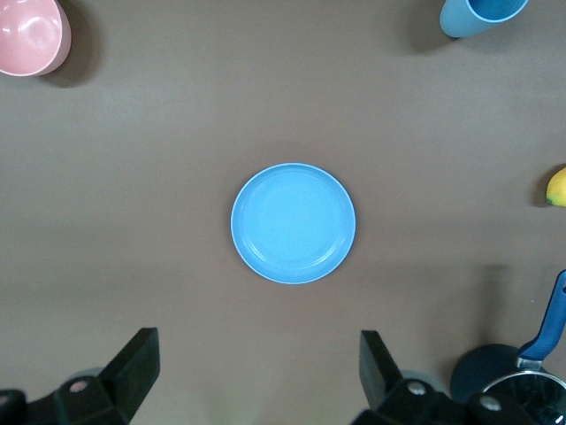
Give me the width of the blue plate, please. -> 20.0 cm
Find the distance between the blue handle at pixel x=535, y=350 and the blue cup at pixel x=464, y=18. -> 49.0 cm
